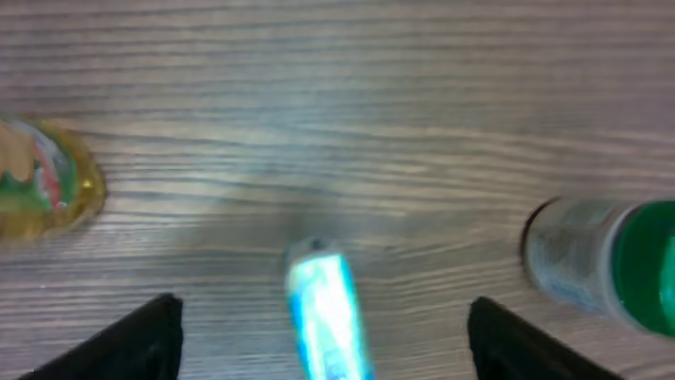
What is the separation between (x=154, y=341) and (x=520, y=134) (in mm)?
233

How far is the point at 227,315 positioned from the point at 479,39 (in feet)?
0.757

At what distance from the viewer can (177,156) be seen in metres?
0.187

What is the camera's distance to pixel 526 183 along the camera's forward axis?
0.226m

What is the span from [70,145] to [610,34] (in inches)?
13.61

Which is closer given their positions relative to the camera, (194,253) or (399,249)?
(194,253)

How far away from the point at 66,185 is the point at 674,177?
379mm

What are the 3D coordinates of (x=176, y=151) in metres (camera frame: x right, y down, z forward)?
(-0.087, -0.020, 0.187)

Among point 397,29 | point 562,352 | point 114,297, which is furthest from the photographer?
point 397,29

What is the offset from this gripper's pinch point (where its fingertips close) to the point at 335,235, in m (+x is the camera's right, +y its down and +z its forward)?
(0.001, -0.007, 0.108)

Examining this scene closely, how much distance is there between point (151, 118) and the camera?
0.185 metres

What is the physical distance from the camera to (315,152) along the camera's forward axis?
0.660 ft

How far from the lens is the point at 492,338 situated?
0.271 feet

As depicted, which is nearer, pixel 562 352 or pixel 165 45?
pixel 562 352

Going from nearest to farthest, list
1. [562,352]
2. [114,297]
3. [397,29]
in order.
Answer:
[562,352]
[114,297]
[397,29]

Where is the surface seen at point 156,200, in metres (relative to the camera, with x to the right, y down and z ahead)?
(-0.096, 0.006, 0.185)

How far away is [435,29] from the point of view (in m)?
0.217

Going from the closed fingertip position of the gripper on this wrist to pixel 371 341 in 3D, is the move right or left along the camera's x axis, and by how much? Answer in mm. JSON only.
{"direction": "right", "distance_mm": 23}

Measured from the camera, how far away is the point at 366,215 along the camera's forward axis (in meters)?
0.206

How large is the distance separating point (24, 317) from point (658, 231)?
1.003 ft

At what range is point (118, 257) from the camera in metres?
0.181

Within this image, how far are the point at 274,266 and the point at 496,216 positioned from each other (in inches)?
5.68

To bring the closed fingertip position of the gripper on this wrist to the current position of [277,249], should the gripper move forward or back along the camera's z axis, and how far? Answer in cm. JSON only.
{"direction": "forward", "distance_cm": 10.1}

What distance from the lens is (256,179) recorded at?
19.5 cm

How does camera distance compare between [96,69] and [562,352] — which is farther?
[96,69]

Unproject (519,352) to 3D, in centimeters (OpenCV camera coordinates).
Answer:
(3.9, 3.4, 7.1)

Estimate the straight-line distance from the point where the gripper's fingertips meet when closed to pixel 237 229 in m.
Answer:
0.112
